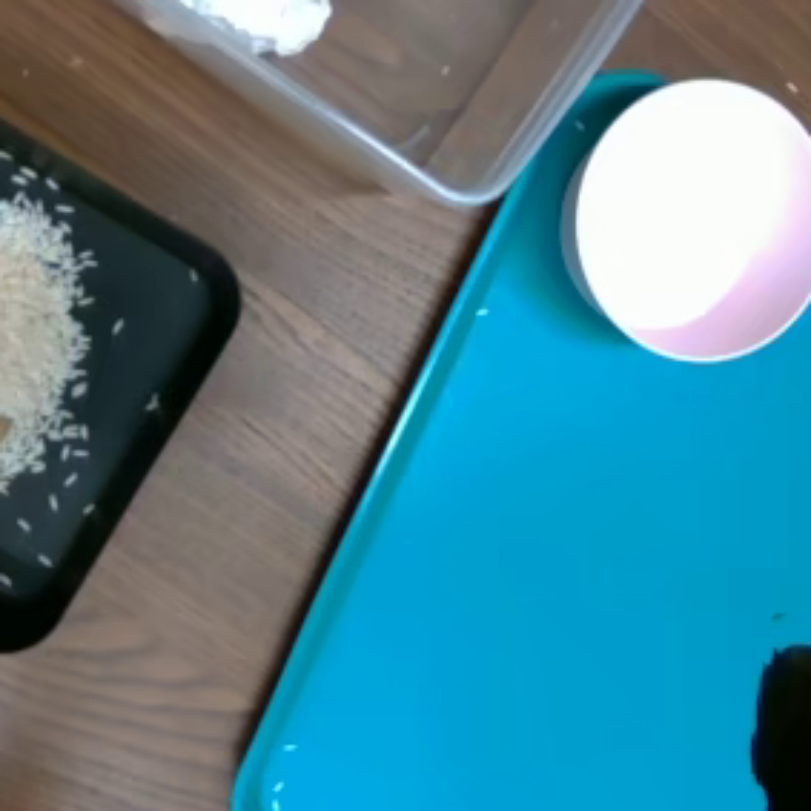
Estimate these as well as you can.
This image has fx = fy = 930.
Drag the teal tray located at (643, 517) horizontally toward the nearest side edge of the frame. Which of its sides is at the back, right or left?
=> left
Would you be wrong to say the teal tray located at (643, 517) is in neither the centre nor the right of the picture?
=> yes
